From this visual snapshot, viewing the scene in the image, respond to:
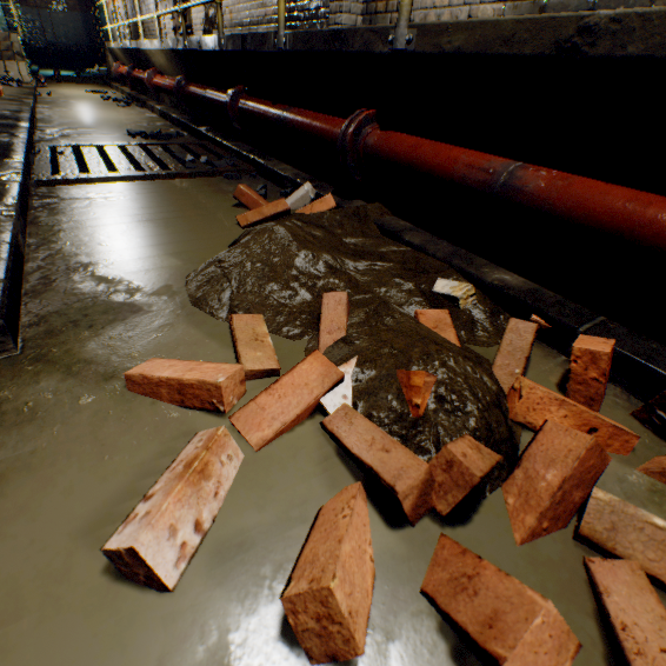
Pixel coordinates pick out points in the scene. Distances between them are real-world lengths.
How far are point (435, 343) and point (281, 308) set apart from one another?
60cm

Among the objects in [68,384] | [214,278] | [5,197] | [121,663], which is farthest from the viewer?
[5,197]

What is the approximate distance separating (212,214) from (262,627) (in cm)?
221

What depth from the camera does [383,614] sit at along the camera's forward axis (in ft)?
2.23

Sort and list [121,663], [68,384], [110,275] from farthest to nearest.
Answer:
1. [110,275]
2. [68,384]
3. [121,663]

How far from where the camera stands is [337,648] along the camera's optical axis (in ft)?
1.91

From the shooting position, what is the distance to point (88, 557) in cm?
71

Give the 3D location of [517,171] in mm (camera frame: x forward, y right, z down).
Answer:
(1489, 716, -631)

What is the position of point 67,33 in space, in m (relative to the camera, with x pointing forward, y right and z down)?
(18.79, -13.58, -15.30)

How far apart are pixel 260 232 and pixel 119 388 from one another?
3.04 ft

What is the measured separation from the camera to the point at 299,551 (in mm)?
754

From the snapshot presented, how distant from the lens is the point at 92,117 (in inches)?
213

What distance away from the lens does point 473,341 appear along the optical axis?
1.42m

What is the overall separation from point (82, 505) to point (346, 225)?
1722 millimetres

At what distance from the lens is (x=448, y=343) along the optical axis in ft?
4.03

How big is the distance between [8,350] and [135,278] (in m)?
0.57

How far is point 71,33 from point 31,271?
25.9 meters

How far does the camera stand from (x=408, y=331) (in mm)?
1168

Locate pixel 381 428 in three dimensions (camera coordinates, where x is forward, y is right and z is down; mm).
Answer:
(983, 125, 249)

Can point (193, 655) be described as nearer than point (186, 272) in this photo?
Yes

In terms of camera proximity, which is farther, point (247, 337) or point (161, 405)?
point (247, 337)

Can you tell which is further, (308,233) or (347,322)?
(308,233)

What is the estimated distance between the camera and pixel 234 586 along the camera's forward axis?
692 mm
